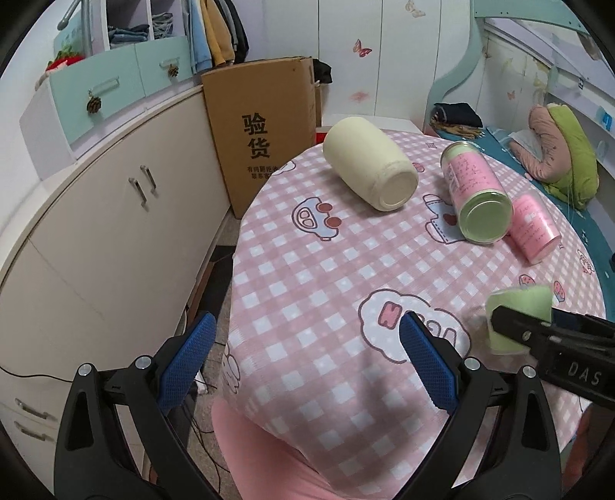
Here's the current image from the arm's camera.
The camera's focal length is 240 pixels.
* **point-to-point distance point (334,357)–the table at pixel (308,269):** 3.1 in
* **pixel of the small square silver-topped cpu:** not in this picture
